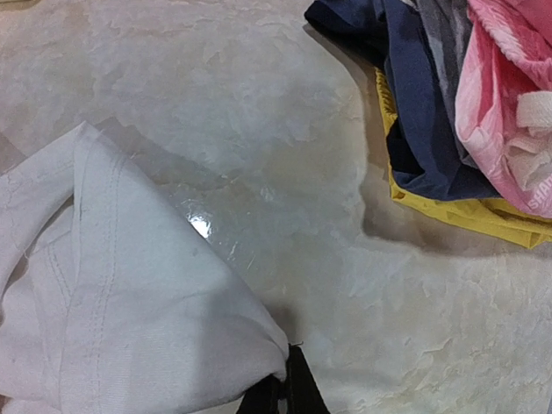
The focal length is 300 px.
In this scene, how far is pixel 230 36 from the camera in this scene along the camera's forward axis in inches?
8.31

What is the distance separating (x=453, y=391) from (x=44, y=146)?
0.353 m

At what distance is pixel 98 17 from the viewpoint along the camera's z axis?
0.199m

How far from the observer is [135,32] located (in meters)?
0.200

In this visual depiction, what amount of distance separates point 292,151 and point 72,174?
0.146 m

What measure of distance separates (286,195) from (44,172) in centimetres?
16.6

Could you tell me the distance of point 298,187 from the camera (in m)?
0.189

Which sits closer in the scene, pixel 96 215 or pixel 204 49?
pixel 96 215

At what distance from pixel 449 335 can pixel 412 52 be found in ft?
0.632

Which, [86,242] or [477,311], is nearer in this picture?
[86,242]

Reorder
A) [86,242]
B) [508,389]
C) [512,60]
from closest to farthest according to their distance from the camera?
[512,60] → [86,242] → [508,389]

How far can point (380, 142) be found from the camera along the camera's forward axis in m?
0.207

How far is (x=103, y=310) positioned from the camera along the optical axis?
14.1cm

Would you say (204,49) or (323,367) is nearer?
(323,367)

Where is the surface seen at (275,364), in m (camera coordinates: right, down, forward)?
(0.000, 0.045, 0.078)

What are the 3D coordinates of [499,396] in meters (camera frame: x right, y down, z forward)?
(0.196, 0.167, 0.174)

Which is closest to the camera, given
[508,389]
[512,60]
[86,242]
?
[512,60]

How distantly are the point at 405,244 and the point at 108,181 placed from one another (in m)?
0.197

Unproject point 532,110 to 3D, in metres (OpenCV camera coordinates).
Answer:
(0.093, -0.035, 0.077)

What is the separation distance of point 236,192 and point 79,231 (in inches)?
4.01

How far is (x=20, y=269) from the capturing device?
14.4 cm

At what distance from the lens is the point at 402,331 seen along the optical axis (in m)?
0.176

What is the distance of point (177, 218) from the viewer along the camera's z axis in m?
0.160
